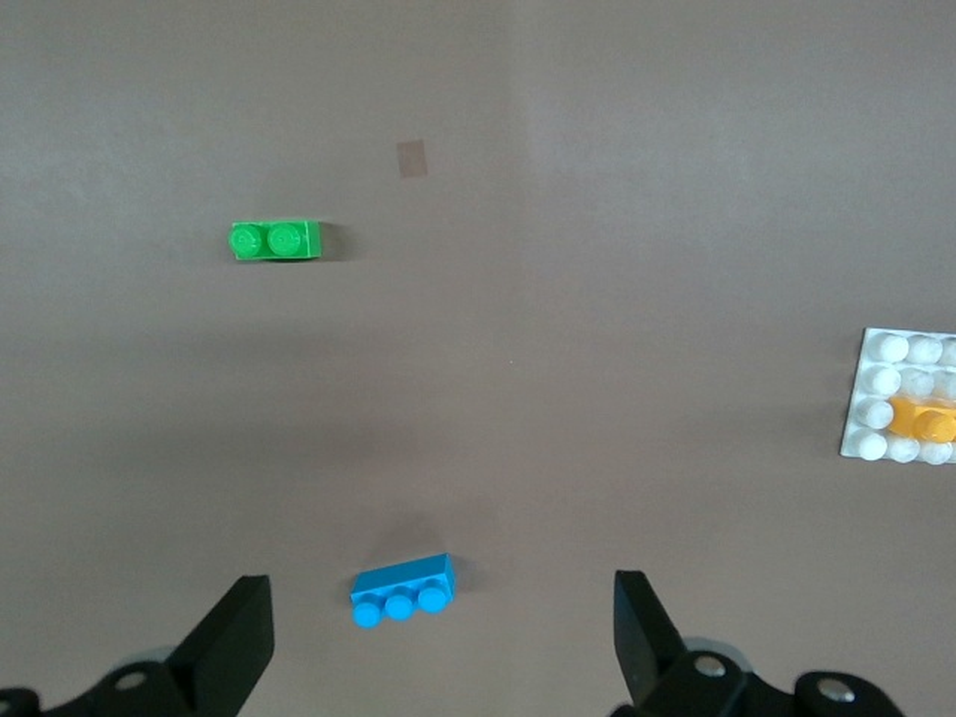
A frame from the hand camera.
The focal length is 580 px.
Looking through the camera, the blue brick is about 0.552 m away.
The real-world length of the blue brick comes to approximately 0.099 m.
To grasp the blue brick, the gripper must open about 0.055 m.
